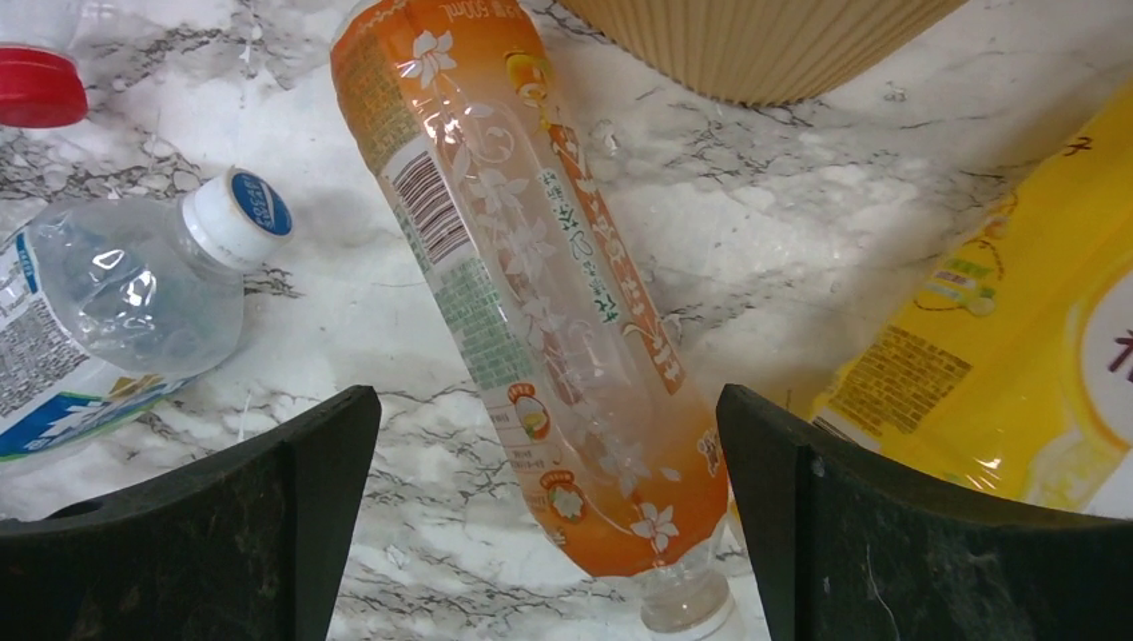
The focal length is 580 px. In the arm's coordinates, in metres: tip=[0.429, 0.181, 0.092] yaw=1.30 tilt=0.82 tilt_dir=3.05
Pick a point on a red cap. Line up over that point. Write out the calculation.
Red cap: pixel (40, 86)
Going straight down, the gripper lands at: (552, 389)
Offset right in the image ≈ -0.185 m
Offset up in the image ≈ 0.098 m
Image right, in the arm's axes = (cos(yaw), sin(yaw)) = (cos(1.30), sin(1.30)) = (0.267, 0.964)
Image up, in the arm's axes = (-sin(yaw), cos(yaw)) = (-0.964, 0.267)
Move = offset right × image right + offset up × image up = -0.185 × (0.267, 0.964) + 0.098 × (-0.964, 0.267) = (-0.144, -0.152) m
Goal = tip + move = (0.429, 0.181) + (-0.144, -0.152) = (0.285, 0.029) m
Distance to move = √((-0.144)² + (-0.152)²) = 0.209 m
Lined up before the move (within 0.02 m)? 0.209 ≥ 0.02, so no
